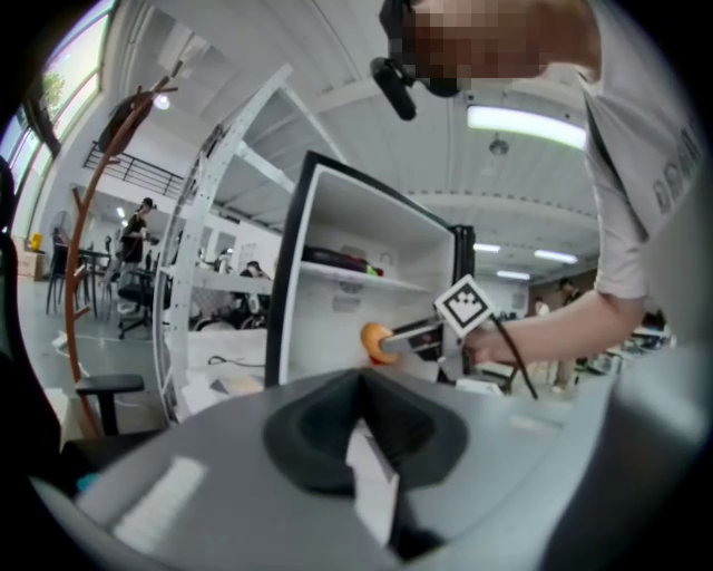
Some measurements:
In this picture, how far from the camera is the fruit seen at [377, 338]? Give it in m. Depth: 0.29 m.
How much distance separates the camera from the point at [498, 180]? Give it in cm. 175 cm or so.
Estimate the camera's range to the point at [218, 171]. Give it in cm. Depth: 34 cm.
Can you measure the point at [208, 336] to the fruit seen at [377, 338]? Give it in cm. About 101 cm, straight-line.
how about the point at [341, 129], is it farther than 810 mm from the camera Yes
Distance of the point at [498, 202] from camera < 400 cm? Yes
